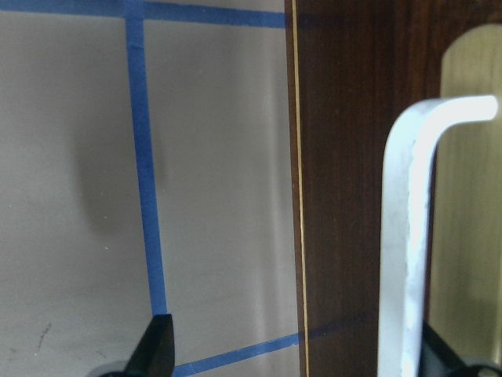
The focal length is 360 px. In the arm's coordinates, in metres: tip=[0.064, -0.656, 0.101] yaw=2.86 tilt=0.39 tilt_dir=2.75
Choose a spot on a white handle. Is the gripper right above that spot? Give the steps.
White handle: pixel (417, 129)
Where the gripper would land: (215, 251)
Error right in the picture ~ 0.032 m
Error up in the picture ~ 0.081 m
Picture right, in the arm's axes = (cos(yaw), sin(yaw)) = (cos(2.86), sin(2.86)) = (-0.961, 0.278)
Picture up, in the arm's axes = (-sin(yaw), cos(yaw)) = (-0.278, -0.961)
Move = error right * picture right + error up * picture up = 0.032 * (-0.961, 0.278) + 0.081 * (-0.278, -0.961) = (-0.053, -0.069) m
Target = tip + move = (0.064, -0.656) + (-0.053, -0.069) = (0.011, -0.725) m
Length of the move = sqrt((-0.053)**2 + (-0.069)**2) = 0.087 m
Lined up (within 0.02 m)? 0.087 >= 0.02, so no
